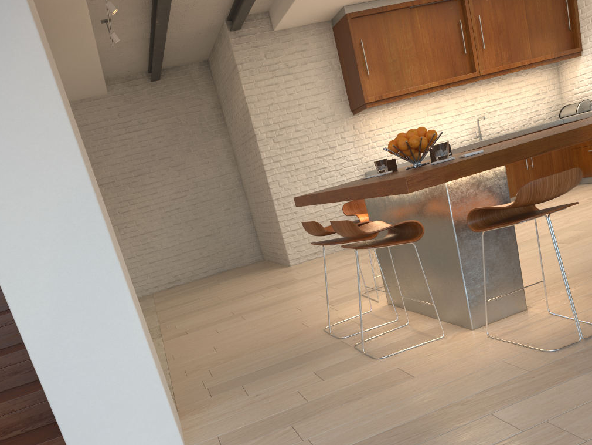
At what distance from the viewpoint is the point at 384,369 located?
254 centimetres

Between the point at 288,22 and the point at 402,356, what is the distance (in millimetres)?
4976

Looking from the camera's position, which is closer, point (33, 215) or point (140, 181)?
point (33, 215)

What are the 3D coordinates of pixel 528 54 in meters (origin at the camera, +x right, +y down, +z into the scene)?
(3.10, -2.19, 7.32)

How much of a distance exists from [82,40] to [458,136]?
4875 millimetres

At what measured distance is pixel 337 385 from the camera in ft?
8.16

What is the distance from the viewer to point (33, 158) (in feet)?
6.61

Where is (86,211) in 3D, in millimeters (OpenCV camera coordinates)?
(-828, -40, 2063)

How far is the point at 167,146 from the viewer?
786 centimetres

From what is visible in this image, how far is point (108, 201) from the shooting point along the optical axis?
7602mm

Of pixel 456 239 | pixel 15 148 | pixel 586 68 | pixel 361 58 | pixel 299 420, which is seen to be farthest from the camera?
pixel 586 68

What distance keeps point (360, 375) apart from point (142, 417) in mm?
1092

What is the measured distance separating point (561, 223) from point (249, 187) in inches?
168

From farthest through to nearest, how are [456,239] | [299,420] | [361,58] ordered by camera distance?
[361,58], [456,239], [299,420]

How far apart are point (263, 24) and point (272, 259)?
9.94ft

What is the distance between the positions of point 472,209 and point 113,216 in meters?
6.04

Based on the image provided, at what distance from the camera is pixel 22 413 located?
2.50 meters

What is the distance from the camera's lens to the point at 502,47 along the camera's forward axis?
23.6 feet

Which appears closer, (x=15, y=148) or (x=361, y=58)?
(x=15, y=148)

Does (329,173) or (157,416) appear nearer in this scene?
(157,416)

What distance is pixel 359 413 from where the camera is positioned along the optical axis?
2.12m

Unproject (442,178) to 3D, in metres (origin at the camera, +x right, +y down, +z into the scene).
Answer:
(0.65, -0.19, 2.33)

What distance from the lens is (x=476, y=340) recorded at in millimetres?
2615
